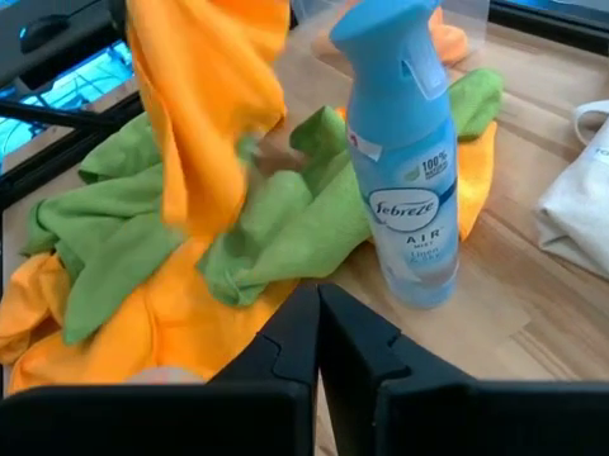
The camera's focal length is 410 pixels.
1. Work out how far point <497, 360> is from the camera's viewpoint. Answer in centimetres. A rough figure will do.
The range from the camera to point <497, 360> is 30 centimetres.
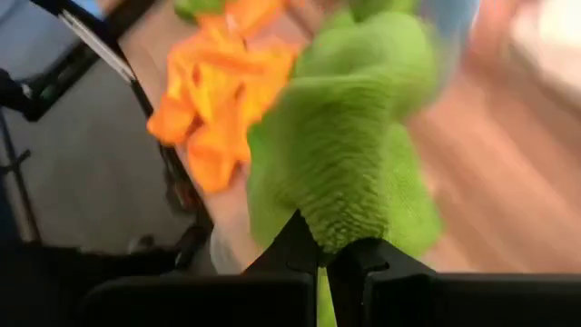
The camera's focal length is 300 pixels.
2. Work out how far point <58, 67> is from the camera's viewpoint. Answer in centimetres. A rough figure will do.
The range from the camera to point <58, 67> is 68 centimetres.
